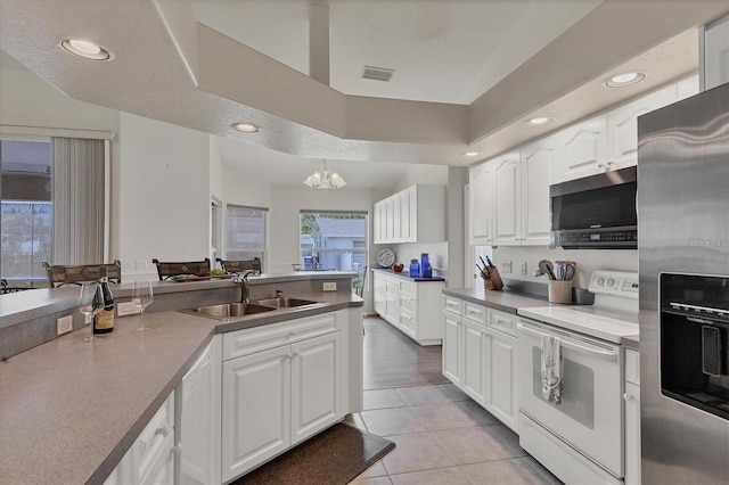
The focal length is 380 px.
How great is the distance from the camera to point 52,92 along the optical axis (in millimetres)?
3857

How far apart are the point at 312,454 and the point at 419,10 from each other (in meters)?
3.11

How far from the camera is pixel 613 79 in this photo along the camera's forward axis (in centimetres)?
190

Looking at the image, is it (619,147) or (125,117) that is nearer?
(619,147)

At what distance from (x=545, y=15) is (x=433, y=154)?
4.07 feet

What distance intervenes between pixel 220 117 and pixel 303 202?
4.83 m

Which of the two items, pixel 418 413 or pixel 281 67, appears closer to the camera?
pixel 281 67

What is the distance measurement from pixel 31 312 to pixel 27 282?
316 cm

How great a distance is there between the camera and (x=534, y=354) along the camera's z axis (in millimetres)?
2301

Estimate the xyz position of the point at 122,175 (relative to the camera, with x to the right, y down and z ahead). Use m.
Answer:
(-2.58, -0.71, 4.03)

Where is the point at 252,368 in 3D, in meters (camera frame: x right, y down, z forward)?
(-0.62, 0.70, 2.10)

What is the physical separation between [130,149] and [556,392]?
177 inches

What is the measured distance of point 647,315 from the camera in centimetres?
149

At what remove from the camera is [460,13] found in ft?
8.87

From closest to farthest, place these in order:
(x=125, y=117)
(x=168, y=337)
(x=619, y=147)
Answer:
(x=168, y=337) < (x=619, y=147) < (x=125, y=117)

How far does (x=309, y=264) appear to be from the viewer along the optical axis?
7266 mm

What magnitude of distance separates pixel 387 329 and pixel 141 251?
3717 mm

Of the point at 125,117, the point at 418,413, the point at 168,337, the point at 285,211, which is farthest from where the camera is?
the point at 285,211

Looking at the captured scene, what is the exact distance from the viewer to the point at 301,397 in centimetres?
240

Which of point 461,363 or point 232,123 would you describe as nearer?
point 232,123

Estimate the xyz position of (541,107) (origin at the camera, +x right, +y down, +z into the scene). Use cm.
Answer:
(106, -81, 227)

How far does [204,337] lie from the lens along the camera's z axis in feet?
5.66

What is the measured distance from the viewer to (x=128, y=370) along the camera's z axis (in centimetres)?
127
